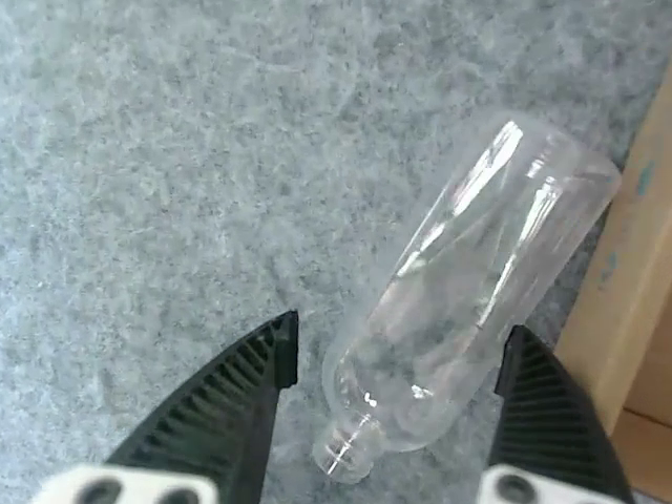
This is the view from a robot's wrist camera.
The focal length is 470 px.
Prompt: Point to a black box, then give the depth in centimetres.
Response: I can't tell, because I don't see any black box.

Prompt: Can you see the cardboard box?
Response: Yes

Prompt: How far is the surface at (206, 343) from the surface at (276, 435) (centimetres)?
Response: They're about 4.4 cm apart.

